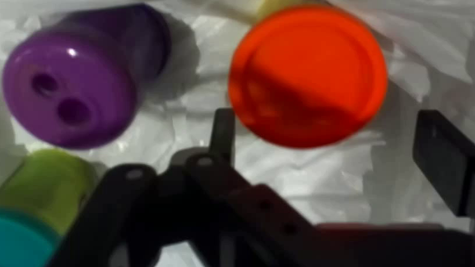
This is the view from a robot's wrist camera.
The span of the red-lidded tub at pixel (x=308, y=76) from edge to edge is 5 centimeters.
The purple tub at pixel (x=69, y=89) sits 14 centimeters from the camera.
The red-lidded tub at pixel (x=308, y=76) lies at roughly 14 centimeters from the camera.
